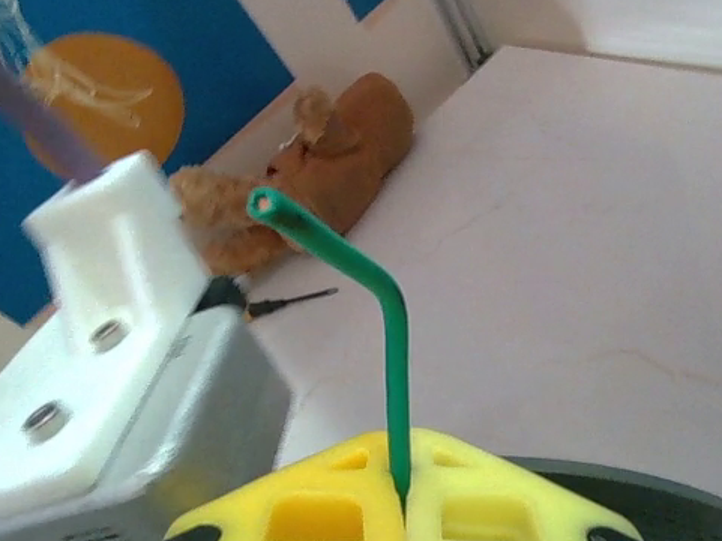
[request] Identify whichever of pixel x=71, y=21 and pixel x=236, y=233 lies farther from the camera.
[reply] pixel x=236, y=233
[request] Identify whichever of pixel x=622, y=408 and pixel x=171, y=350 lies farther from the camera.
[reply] pixel x=622, y=408
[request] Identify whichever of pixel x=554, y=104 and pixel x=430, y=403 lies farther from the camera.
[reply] pixel x=554, y=104
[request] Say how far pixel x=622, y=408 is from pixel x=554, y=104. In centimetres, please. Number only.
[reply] 37.1
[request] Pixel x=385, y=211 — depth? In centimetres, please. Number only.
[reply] 67.3
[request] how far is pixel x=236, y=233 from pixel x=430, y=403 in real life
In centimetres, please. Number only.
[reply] 31.5
